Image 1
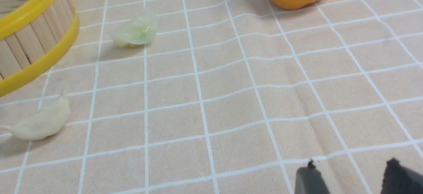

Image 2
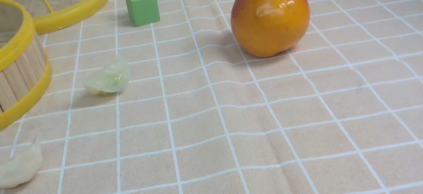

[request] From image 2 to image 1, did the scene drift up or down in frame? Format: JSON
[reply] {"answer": "up"}
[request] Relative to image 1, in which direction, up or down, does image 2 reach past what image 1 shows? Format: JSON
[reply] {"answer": "up"}
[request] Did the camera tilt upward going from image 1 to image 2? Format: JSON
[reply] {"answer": "yes"}
